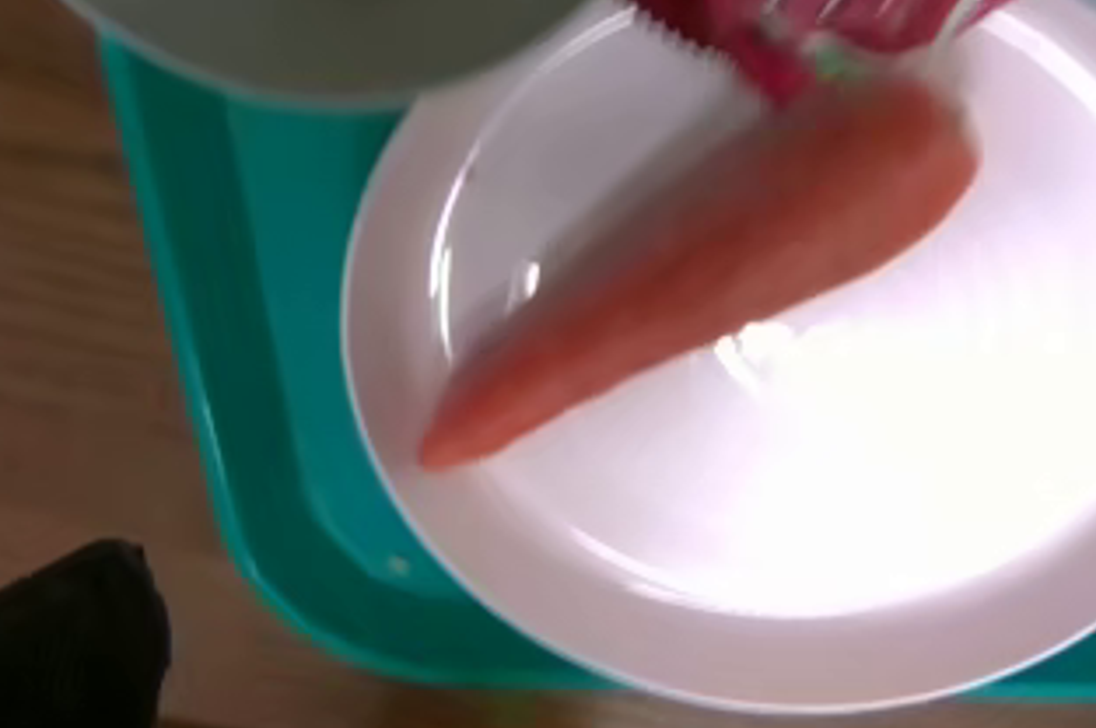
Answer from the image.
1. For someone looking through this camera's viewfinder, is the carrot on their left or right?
right
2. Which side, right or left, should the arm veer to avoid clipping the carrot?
left
